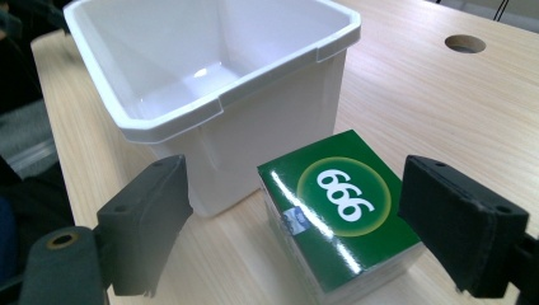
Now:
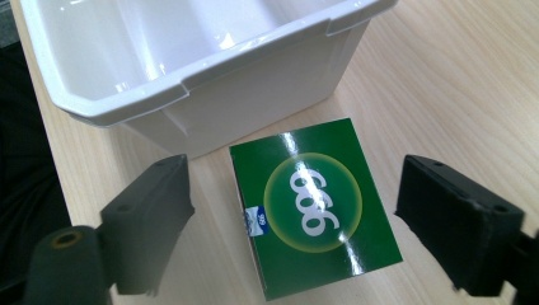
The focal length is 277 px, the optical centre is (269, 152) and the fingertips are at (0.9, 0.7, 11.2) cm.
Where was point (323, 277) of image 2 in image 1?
[370, 259]
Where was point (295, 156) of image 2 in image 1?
[317, 162]
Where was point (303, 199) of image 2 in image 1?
[333, 193]
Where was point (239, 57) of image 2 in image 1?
[259, 78]
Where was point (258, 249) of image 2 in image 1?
[303, 245]
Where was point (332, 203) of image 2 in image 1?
[361, 192]
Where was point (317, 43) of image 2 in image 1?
[311, 73]
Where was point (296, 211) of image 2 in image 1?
[331, 204]
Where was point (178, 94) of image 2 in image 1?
[215, 110]
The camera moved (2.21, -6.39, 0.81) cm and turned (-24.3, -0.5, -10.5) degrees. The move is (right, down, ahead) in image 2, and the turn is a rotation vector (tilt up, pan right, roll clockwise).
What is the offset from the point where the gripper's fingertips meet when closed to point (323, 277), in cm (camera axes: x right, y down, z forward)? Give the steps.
Match in image 1: (370, 259)
Lens distortion: small
Corrected for the turn = (370, 259) rotated by (24.3, 0.5, 10.5) degrees = (356, 153)
Shift in y = 153 − 277 = -124 px
Pixels from centre = 153 − 152 = 1 px
Depth = (focal length × move down − pixels from centre × move ahead) ÷ shift = (277 × (-6.39) − 1 × 0.81) ÷ (-124) = (-1770.03 − 0.81) ÷ (-124) = -1770.84 ÷ (-124) = 14.3 cm
Right of the camera = (x − centre x) × depth ÷ focal length = (323 − 269) × 14.3 ÷ 277 = 2.8 cm
Down from the camera = (y − centre y) × depth ÷ focal length = (277 − 152) × 14.3 ÷ 277 = 6.5 cm
From the fingertips = (right, down, depth) − fingertips = (2.8, 6.5, 14.3) − (0.9, 0.7, 11.2) = (1.9, 5.8, 3.1) cm
Between the fingers? no
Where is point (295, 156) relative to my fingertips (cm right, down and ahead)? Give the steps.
Match in image 1: (317, 162)
Lens distortion: small
Corrected for the turn = (317, 162) rotated by (24.3, 0.5, 10.5) degrees = (332, 49)
Shift in y = 49 − 156 = -107 px
Pixels from centre = 49 − 152 = -103 px
Depth = (focal length × move down − pixels from centre × move ahead) ÷ shift = (277 × (-6.39) − (-103) × 0.81) ÷ (-107) = (-1770.03 − (-83.43)) ÷ (-107) = -1686.6 ÷ (-107) = 15.8 cm
Right of the camera = (x − centre x) × depth ÷ focal length = (295 − 269) × 15.8 ÷ 277 = 1.5 cm
Down from the camera = (y − centre y) × depth ÷ focal length = (156 − 152) × 15.8 ÷ 277 = 0.2 cm
From the fingertips = (right, down, depth) − fingertips = (1.5, 0.2, 15.8) − (0.9, 0.7, 11.2) = (0.6, -0.5, 4.6) cm
Between the fingers? no
